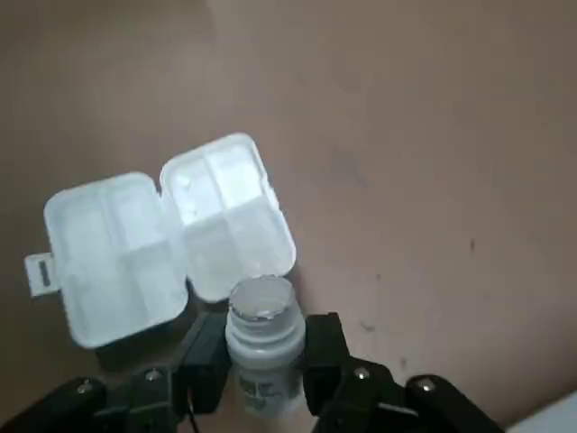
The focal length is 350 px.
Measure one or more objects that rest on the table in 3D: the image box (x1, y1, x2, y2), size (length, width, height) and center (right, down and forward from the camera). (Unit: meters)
- white plastic pill organizer: [25, 134, 296, 348]; [0.160, 0.108, 0.034]; [-0.085, 0.014, 0.244] m

